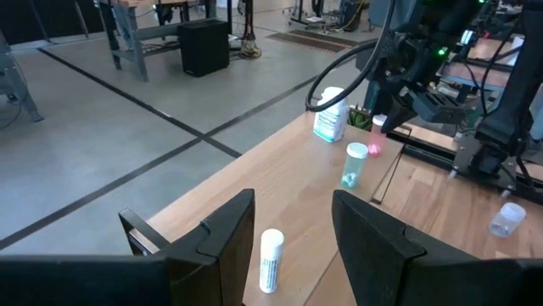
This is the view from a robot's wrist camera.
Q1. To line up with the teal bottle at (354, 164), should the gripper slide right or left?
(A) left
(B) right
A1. (B) right

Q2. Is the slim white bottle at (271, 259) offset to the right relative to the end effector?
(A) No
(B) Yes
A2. (A) No

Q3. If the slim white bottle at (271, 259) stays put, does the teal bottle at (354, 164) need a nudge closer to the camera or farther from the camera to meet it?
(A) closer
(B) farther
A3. (A) closer

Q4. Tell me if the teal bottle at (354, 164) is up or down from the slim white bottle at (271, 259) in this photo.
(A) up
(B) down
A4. (A) up

